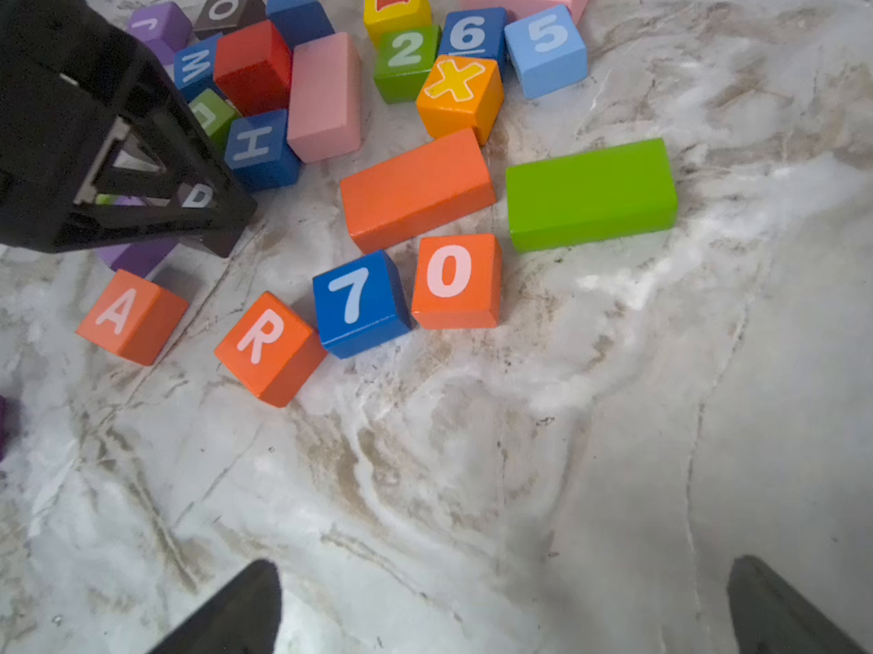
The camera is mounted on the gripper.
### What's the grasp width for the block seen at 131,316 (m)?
I'd estimate 0.032 meters.

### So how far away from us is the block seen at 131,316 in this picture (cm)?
Roughly 18.5 centimeters from the viewpoint.

